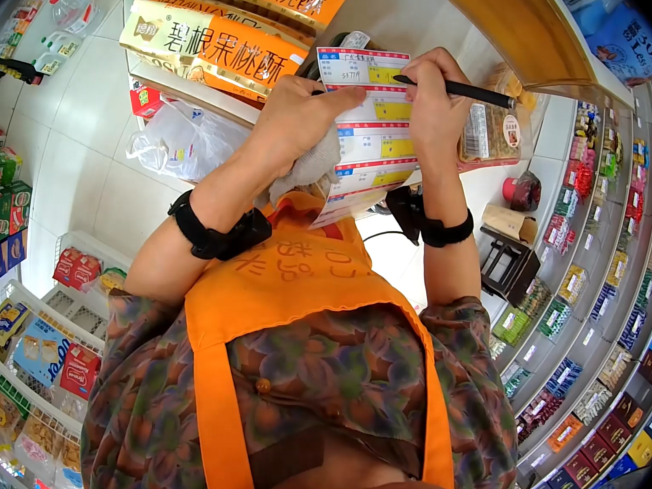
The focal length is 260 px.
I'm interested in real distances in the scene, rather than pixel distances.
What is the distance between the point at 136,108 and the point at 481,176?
1839mm

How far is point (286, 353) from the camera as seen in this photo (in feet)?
0.566

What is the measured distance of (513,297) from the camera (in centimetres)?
132.8

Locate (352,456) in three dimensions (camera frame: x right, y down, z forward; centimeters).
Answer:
(1.8, 13.1, 12.1)

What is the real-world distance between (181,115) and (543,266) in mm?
1966

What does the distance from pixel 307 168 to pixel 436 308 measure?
23.0cm

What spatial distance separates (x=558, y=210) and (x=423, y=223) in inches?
74.14

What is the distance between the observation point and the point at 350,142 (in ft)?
0.737

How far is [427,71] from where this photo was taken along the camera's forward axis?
166 millimetres

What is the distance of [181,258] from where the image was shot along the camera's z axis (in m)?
0.213

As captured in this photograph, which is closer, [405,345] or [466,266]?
[405,345]

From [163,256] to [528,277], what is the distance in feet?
5.854

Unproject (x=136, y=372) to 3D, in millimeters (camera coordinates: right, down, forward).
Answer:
(-145, 99, 143)

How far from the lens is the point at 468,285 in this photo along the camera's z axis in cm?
27.5

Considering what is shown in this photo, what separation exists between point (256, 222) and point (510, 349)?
1912 millimetres

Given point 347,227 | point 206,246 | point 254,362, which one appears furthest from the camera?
point 347,227

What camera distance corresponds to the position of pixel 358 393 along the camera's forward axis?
0.155 metres

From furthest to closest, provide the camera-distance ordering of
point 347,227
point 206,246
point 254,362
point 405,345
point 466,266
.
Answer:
point 347,227, point 466,266, point 206,246, point 405,345, point 254,362

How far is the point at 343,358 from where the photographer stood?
180 mm

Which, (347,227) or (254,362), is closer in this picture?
(254,362)

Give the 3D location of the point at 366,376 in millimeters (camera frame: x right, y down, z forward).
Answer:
(30, 96, 172)

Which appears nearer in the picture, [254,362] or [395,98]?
[254,362]

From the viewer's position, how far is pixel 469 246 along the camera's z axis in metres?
0.266
